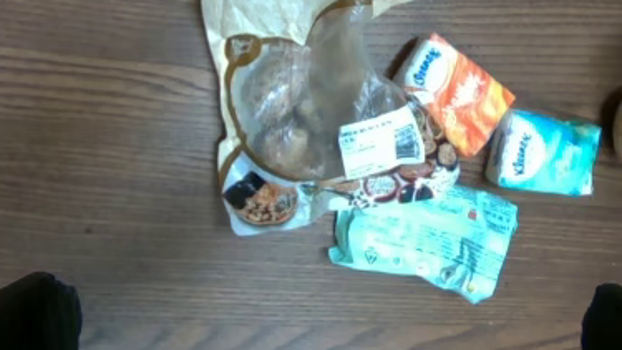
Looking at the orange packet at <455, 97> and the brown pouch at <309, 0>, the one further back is the orange packet.
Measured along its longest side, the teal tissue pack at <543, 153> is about 7.7cm.
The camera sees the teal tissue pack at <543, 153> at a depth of 36.0cm.
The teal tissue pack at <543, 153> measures 5.3cm across.
